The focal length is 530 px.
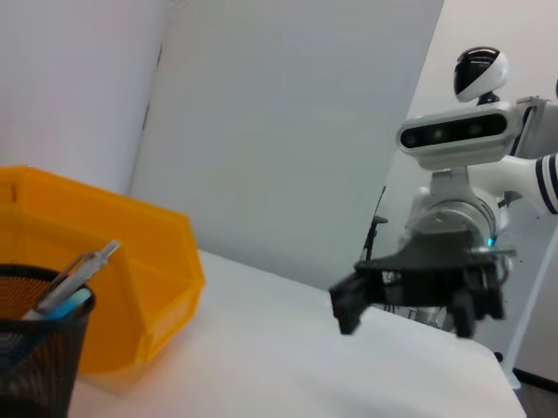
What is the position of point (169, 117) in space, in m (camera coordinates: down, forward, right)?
(-0.155, 0.881, -0.171)

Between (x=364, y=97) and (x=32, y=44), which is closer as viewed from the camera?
(x=32, y=44)

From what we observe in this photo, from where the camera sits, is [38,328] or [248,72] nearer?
[38,328]

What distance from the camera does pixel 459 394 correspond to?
0.588 metres

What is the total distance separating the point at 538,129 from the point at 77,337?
1936 millimetres

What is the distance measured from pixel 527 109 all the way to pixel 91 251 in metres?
1.904

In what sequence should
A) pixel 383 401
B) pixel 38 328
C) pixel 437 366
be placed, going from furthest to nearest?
pixel 437 366 → pixel 383 401 → pixel 38 328

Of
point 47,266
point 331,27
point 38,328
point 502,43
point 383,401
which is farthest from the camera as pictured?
point 502,43

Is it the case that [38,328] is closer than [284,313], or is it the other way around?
[38,328]

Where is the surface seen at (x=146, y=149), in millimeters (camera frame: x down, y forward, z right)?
(-105, 898, -213)

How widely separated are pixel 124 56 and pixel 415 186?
2.173 m

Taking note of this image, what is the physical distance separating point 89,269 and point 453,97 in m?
2.559

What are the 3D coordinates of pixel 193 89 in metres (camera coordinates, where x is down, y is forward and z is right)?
(-0.199, 0.866, -0.130)

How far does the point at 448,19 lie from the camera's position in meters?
2.561

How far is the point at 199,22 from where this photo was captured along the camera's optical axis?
84.3cm

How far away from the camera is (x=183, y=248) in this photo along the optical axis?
52.2 centimetres

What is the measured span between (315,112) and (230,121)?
13.8cm

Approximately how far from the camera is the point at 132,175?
2.981ft

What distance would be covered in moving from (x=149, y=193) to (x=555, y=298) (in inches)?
96.74

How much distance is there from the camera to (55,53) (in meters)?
0.593

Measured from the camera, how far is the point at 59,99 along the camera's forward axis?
63.1 cm

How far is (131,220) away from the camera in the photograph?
525 mm

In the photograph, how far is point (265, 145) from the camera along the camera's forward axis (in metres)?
0.859
